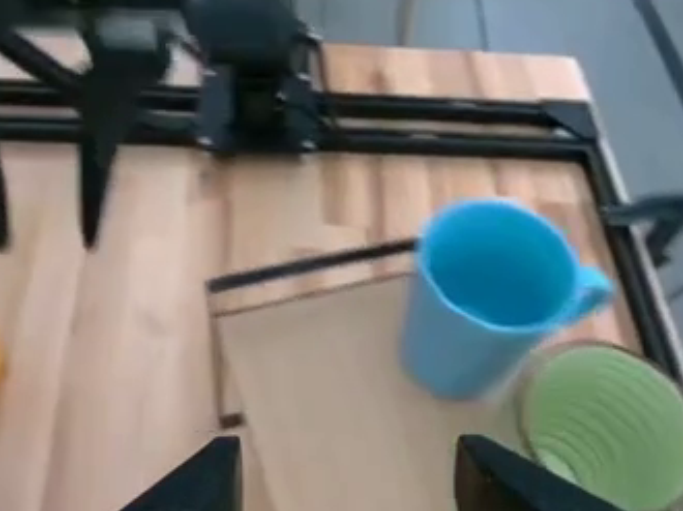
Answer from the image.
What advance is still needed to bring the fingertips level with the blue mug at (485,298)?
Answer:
11.8 in along the approach axis.
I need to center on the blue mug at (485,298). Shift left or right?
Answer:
I'm going with right.
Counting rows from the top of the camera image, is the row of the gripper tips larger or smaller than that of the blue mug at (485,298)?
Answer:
The row number is larger for the gripper tips.
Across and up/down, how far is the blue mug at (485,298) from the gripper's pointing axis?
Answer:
Move the gripper 4.2 in right and 2.5 in down.
